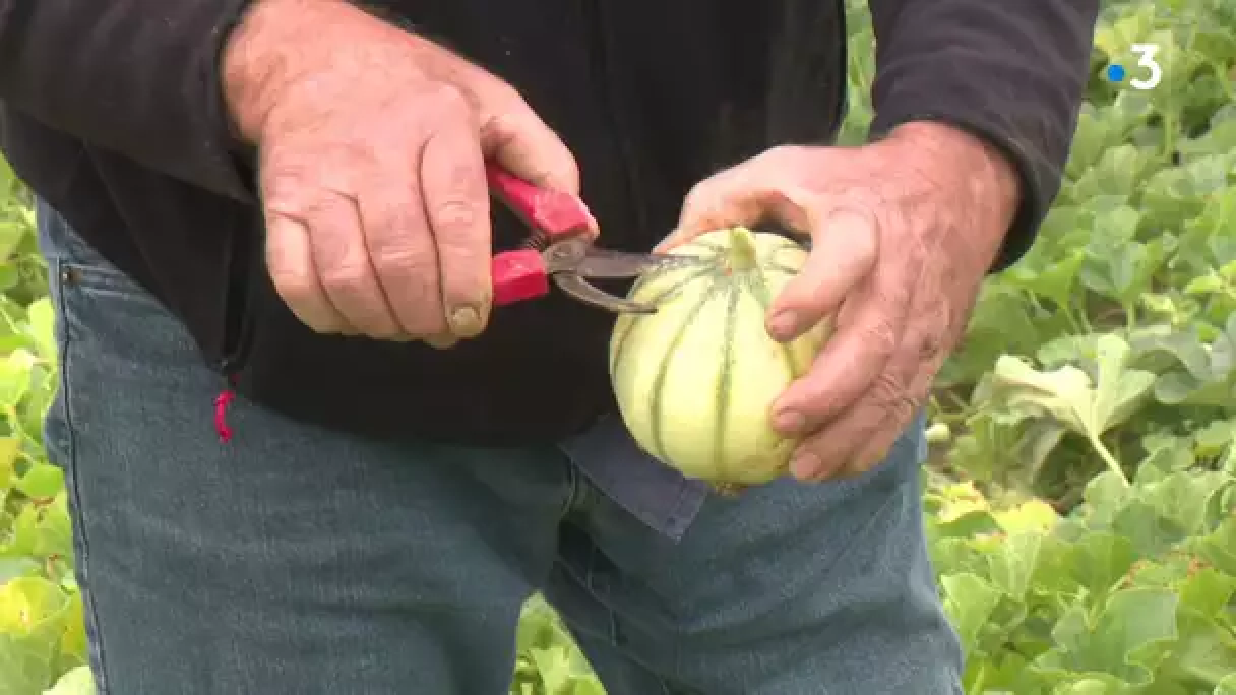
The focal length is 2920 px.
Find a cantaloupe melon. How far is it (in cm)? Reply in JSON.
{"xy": [712, 360], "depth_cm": 139.0}
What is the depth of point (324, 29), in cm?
135.4
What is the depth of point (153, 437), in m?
1.577
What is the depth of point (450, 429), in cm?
155.4
